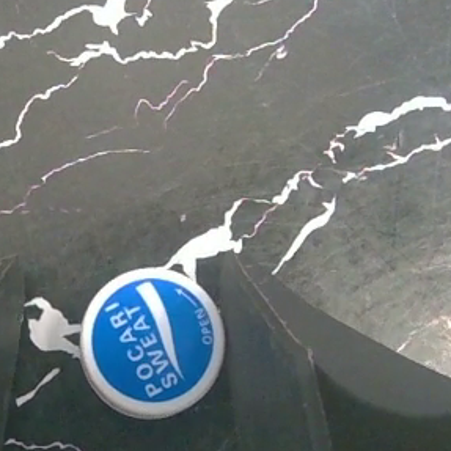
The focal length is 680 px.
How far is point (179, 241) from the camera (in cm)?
15.8
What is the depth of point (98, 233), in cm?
15.8
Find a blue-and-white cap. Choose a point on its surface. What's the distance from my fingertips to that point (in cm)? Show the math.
Where the fingertips would meet: at (121, 268), depth ~ 14.9 cm
Blue-and-white cap: at (154, 335), depth ~ 14.0 cm
Ahead = object depth - fingertip depth = 14.0 - 14.9 = -0.9 cm
Right of the fingertips ~ 0.7 cm
Down from the fingertips ~ 1.3 cm
Total distance = sqrt(ahead**2 + right**2 + down**2) = sqrt((-0.9)**2 + 0.7**2 + 1.3**2) = 1.7 cm
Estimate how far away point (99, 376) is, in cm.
14.0
